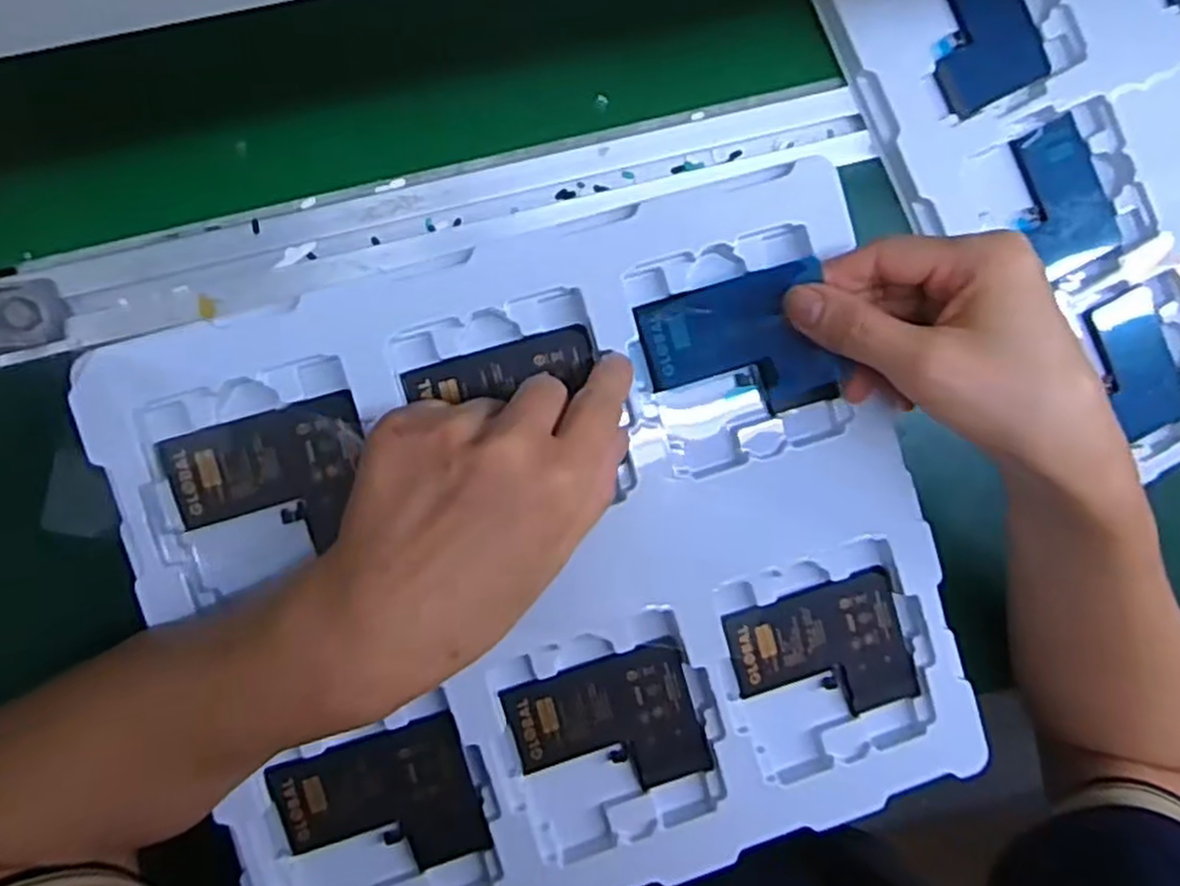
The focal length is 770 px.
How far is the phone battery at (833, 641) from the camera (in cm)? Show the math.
Opposite edges: (736, 680), (902, 629)
Physical size ≈ 7.7 cm
Size in the image = √((902 - 736)² + (680 - 629)²) = 174 px
Distance = focal length × physical size / size in the image = 770 × 7.7 / 174 = 34.1 cm
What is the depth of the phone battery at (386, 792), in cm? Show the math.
Opposite edges: (286, 838), (470, 778)
Physical size ≈ 8.1 cm
Size in the image = √((470 - 286)² + (838 - 778)²) = 194 px
Distance = focal length × physical size / size in the image = 770 × 8.1 / 194 = 32.1 cm
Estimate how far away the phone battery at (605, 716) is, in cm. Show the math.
Opposite edges: (518, 753), (692, 699)
Physical size ≈ 7.8 cm
Size in the image = √((692 - 518)² + (753 - 699)²) = 182 px
Distance = focal length × physical size / size in the image = 770 × 7.8 / 182 = 33.0 cm
